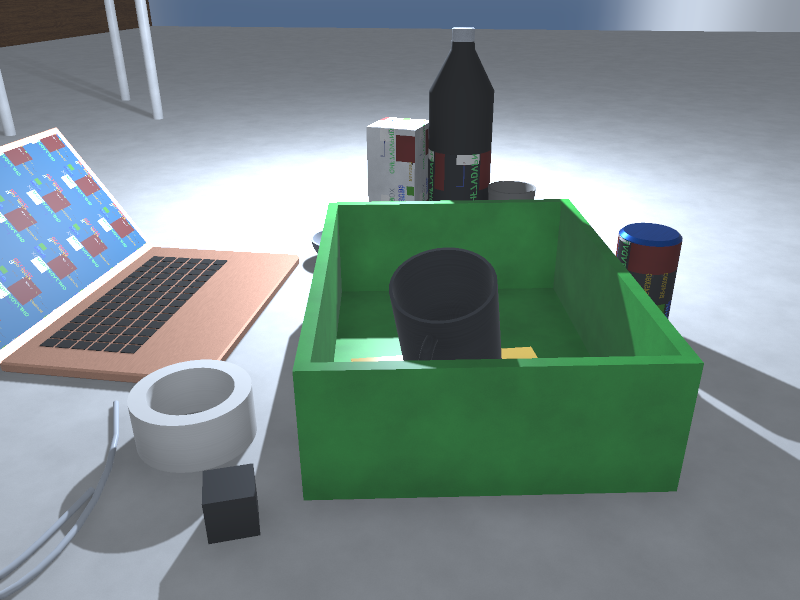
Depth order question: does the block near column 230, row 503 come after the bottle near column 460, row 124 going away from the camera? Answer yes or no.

no

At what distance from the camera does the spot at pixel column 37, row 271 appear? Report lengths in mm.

821 mm

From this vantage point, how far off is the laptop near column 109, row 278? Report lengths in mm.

917 mm

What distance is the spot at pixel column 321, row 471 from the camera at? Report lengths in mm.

538 mm

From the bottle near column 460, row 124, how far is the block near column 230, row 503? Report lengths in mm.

595 mm

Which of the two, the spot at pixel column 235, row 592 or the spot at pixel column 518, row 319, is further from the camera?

the spot at pixel column 518, row 319

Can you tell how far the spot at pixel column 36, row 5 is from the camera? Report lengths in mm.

4090 mm

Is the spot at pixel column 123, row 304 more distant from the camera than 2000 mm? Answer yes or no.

no

